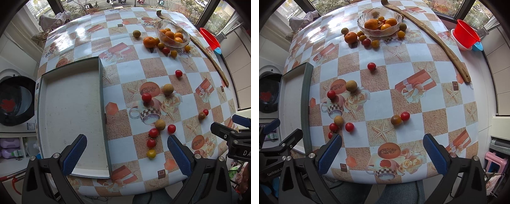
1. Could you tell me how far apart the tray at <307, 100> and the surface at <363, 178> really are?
27.9 cm
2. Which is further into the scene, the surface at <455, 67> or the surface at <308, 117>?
The surface at <308, 117>
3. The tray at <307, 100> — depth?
23.0 cm
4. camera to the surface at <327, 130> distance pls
22.9 cm
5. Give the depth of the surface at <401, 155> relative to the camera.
20.4 cm
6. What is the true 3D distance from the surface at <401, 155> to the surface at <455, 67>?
28.2 cm
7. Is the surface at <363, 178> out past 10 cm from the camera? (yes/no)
Yes
